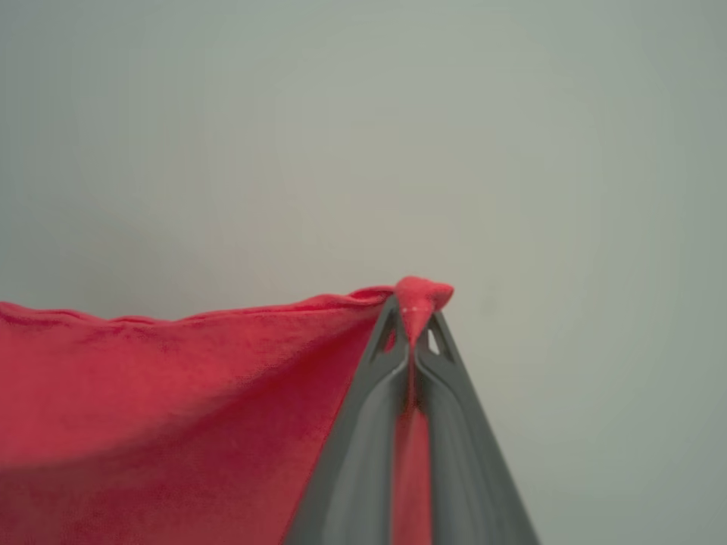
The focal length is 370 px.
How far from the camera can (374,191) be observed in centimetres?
36.9

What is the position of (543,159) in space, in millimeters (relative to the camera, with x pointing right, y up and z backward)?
(165, 105, -329)

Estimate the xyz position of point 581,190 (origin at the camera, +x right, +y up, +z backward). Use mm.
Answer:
(200, 76, -324)

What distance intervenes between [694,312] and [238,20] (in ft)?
1.681

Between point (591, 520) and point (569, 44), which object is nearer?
point (569, 44)

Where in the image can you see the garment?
(104, 393)

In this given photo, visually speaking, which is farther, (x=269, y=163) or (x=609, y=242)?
(x=269, y=163)

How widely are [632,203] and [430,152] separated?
18.9cm

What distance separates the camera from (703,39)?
0.280m

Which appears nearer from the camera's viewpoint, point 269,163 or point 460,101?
point 460,101

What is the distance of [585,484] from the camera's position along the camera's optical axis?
35.1 cm

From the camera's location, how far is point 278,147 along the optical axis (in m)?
0.383

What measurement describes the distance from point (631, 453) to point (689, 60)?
36.4 cm

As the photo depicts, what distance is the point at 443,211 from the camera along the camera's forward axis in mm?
359

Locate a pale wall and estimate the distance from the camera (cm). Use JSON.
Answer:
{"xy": [597, 151], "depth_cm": 31.5}

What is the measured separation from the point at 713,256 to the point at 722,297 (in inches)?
1.42

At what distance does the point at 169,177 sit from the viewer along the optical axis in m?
0.432

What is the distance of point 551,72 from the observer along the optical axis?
31.7 centimetres

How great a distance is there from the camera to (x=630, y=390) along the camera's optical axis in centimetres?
32.4
